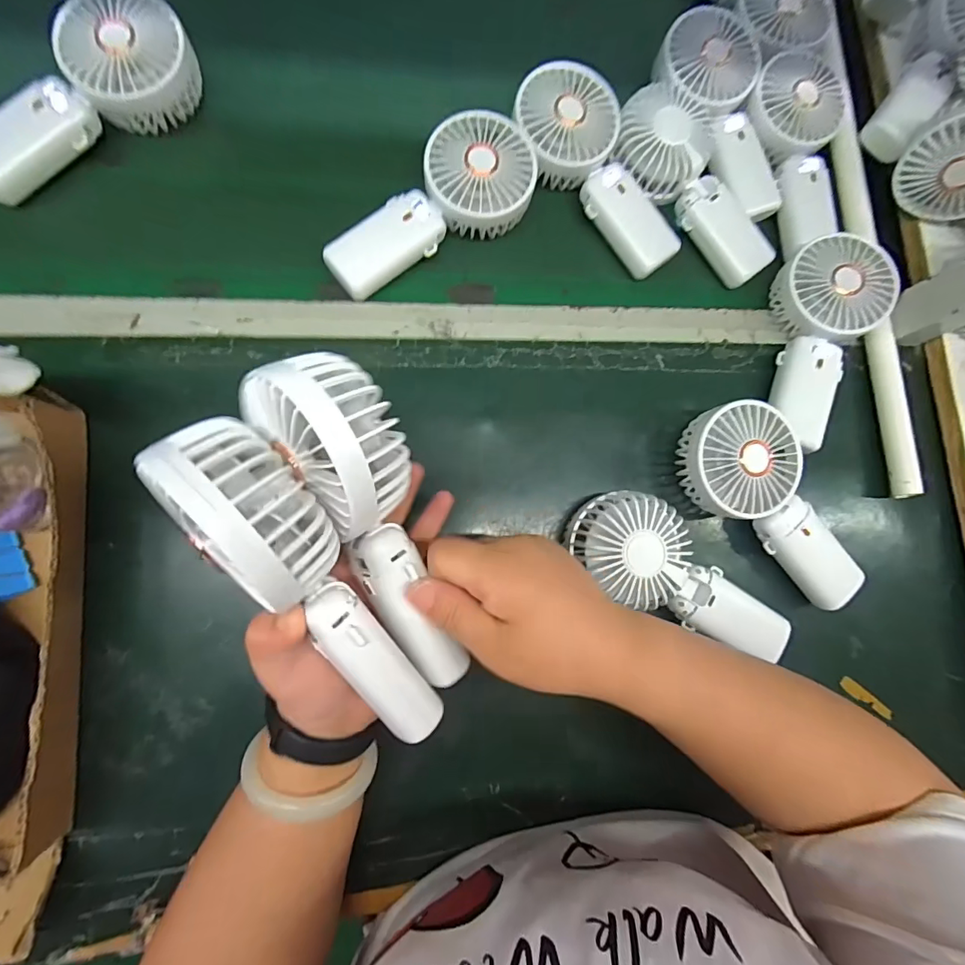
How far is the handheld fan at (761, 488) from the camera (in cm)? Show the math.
Edge pixels: (726, 404), (829, 611)
Real size ≈ 18.4 cm
Size in pixels = √((829 − 726)² + (611 − 404)²) = 231 px
Focal length ≈ 470 px
Depth = focal length × real size ÷ size in pixels = 470 × 18.4 ÷ 231 = 37.4 cm
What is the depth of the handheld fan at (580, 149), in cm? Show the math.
Edge pixels: (545, 63), (641, 279)
Real size ≈ 19.9 cm
Size in pixels = √((641 − 545)² + (279 − 63)²) = 236 px
Depth = focal length × real size ÷ size in pixels = 470 × 19.9 ÷ 236 = 39.6 cm
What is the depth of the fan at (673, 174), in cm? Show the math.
Edge pixels: (629, 99), (771, 262)
Real size ≈ 18.6 cm
Size in pixels = √((771 − 629)² + (262 − 99)²) = 216 px
Depth = focal length × real size ÷ size in pixels = 470 × 18.6 ÷ 216 = 40.5 cm
